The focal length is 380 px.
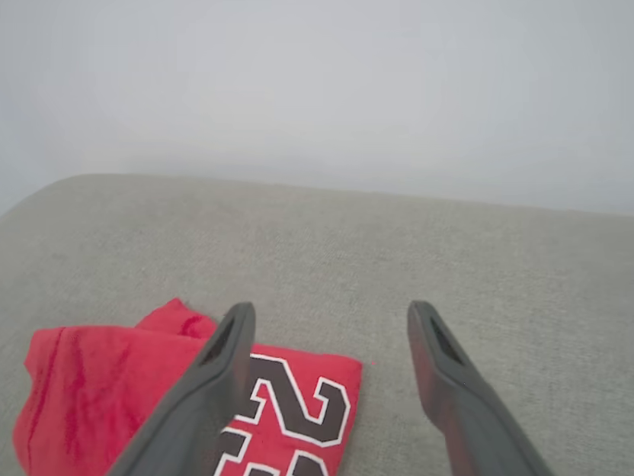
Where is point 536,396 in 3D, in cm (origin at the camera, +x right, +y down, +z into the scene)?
(14.9, 10.8, 25.0)

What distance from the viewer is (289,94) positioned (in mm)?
575

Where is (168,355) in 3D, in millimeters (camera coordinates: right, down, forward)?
(-103, 82, 263)

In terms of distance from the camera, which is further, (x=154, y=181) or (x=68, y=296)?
(x=154, y=181)

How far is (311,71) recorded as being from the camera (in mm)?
540

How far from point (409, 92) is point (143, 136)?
0.513 meters

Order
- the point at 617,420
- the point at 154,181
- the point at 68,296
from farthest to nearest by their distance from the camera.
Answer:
the point at 154,181
the point at 68,296
the point at 617,420

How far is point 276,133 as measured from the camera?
630mm

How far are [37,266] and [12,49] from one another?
19.39 inches

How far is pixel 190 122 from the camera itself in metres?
0.678

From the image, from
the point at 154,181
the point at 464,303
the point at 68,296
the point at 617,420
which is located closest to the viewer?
the point at 617,420

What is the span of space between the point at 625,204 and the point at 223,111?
0.615 metres

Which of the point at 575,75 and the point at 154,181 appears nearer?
the point at 575,75

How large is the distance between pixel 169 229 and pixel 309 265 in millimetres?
205

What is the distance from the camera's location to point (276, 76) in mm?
562

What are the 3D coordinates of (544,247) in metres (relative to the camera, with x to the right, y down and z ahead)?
(0.214, 0.009, 0.351)

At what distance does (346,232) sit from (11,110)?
0.850 m

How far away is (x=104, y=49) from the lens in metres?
0.630

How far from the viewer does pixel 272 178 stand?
0.694 metres

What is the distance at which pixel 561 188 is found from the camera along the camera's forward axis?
0.523 metres

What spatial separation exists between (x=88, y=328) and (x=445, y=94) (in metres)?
0.477

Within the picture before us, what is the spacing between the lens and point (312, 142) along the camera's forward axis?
61.6 centimetres

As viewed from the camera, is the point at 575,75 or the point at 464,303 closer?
the point at 464,303
